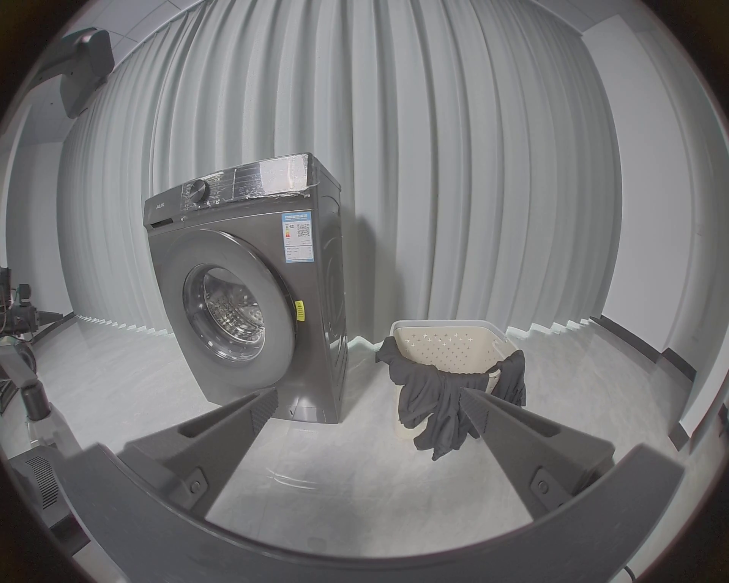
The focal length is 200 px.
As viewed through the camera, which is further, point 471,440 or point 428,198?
point 428,198

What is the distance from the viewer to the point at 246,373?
1.675ft

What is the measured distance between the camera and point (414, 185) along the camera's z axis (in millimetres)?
870

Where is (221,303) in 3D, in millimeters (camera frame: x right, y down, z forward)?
(-475, 40, 568)

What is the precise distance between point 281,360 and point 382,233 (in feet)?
2.303

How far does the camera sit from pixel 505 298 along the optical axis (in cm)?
104.3

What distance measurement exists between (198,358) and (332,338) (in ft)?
1.534

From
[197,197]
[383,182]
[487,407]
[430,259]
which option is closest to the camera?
[487,407]

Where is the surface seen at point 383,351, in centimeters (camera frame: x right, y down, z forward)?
(4.8, 15.8, 50.6)

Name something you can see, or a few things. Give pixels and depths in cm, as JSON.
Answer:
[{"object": "basket", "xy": [448, 345], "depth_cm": 69.9}]

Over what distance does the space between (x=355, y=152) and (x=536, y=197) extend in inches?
42.15

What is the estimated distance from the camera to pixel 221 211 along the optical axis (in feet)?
1.273

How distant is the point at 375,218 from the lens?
0.892m

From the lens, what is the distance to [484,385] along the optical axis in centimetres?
43.6

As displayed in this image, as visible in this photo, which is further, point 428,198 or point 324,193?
point 428,198

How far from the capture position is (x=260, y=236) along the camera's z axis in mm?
412

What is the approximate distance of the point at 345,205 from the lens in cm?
89.7

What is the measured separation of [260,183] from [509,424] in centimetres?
51.0
